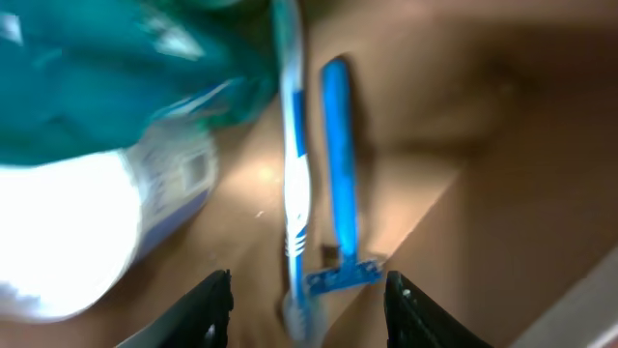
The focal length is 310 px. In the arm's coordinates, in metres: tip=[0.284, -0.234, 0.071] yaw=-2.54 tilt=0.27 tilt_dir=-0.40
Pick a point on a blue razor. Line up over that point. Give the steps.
Blue razor: at (338, 204)
Going straight down, the gripper lands at: (328, 205)
Offset right in the picture: about 0.005 m
Offset up in the picture: about 0.002 m
Picture right, in the arm's axes = (cos(yaw), sin(yaw)) = (cos(-2.54), sin(-2.54)) = (-0.824, -0.566)
Picture up, in the arm's axes = (-sin(yaw), cos(yaw)) = (0.566, -0.824)
Move = offset right * picture right + offset up * picture up = 0.005 * (-0.824, -0.566) + 0.002 * (0.566, -0.824) = (-0.003, -0.004) m
New position = tip + move = (0.284, -0.234) + (-0.003, -0.004) = (0.281, -0.238) m
Length of the move = sqrt((-0.003)^2 + (-0.004)^2) = 0.005 m
Already lined up (within 0.02 m)? 0.005 < 0.02, so yes
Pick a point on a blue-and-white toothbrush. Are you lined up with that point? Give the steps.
Blue-and-white toothbrush: at (294, 184)
Going straight down, the gripper lands at: (328, 205)
Offset right in the picture: about -0.018 m
Offset up in the picture: about 0.012 m
Picture right, in the arm's axes = (cos(yaw), sin(yaw)) = (cos(-2.54), sin(-2.54)) = (-0.824, -0.566)
Picture up, in the arm's axes = (-sin(yaw), cos(yaw)) = (0.566, -0.824)
Move = offset right * picture right + offset up * picture up = -0.018 * (-0.824, -0.566) + 0.012 * (0.566, -0.824) = (0.022, 0.000) m
New position = tip + move = (0.284, -0.234) + (0.022, 0.000) = (0.306, -0.234) m
Length of the move = sqrt(0.022^2 + 0.000^2) = 0.022 m
Lined up (within 0.02 m)? 0.022 >= 0.02, so no
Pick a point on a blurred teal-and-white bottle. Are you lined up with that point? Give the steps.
Blurred teal-and-white bottle: at (107, 184)
Going straight down, the gripper lands at: (328, 205)
Offset right in the picture: about -0.062 m
Offset up in the picture: about 0.029 m
Picture right, in the arm's axes = (cos(yaw), sin(yaw)) = (cos(-2.54), sin(-2.54)) = (-0.824, -0.566)
Picture up, in the arm's axes = (-sin(yaw), cos(yaw)) = (0.566, -0.824)
Move = offset right * picture right + offset up * picture up = -0.062 * (-0.824, -0.566) + 0.029 * (0.566, -0.824) = (0.068, 0.011) m
New position = tip + move = (0.284, -0.234) + (0.068, 0.011) = (0.352, -0.223) m
Length of the move = sqrt(0.068^2 + 0.011^2) = 0.069 m
Lined up (within 0.02 m)? 0.069 >= 0.02, so no
